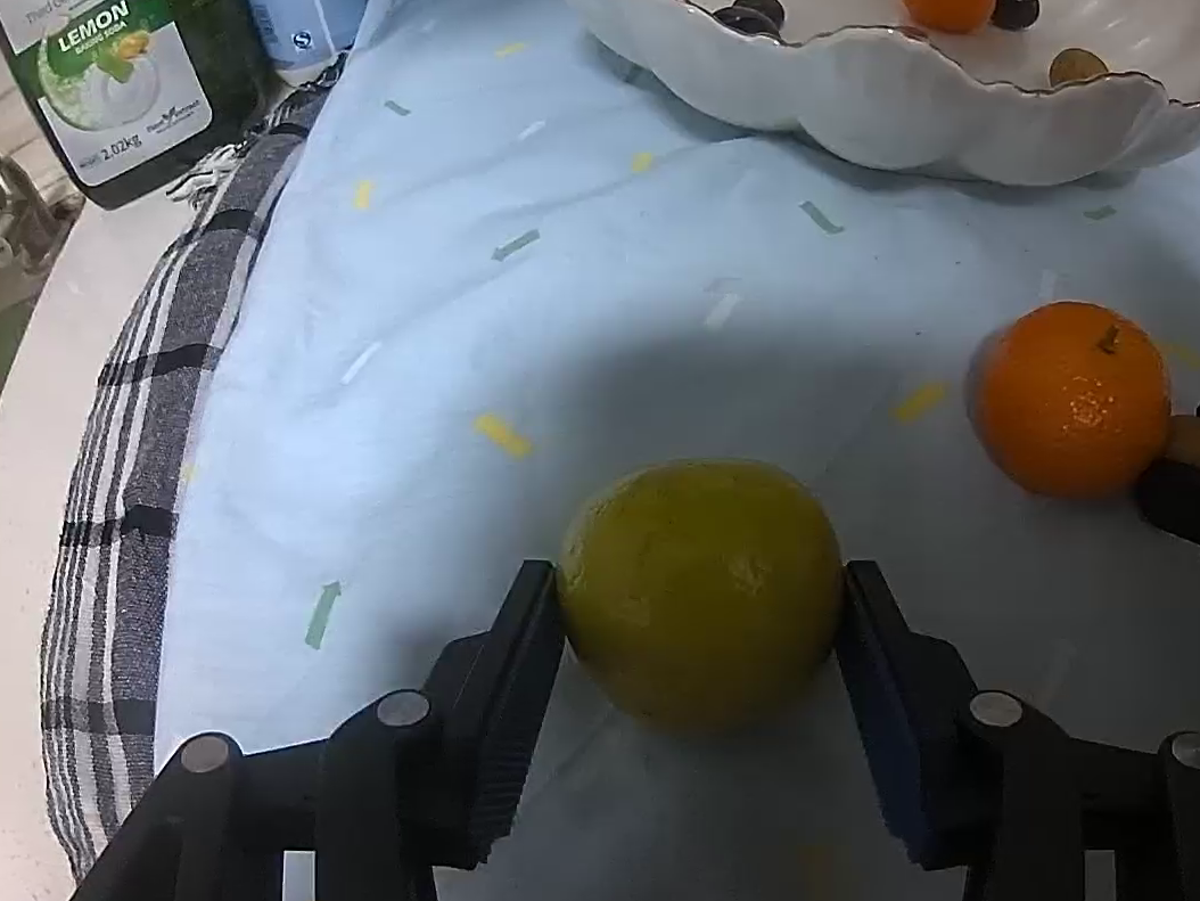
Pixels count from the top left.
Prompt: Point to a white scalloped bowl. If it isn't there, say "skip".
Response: x=934, y=125

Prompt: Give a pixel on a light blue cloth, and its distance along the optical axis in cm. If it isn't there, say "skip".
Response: x=502, y=306, 17.9 cm

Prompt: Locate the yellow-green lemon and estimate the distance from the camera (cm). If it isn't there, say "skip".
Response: x=699, y=594, 9.4 cm

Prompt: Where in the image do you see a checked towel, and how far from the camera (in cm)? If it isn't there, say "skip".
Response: x=159, y=422, 16.1 cm

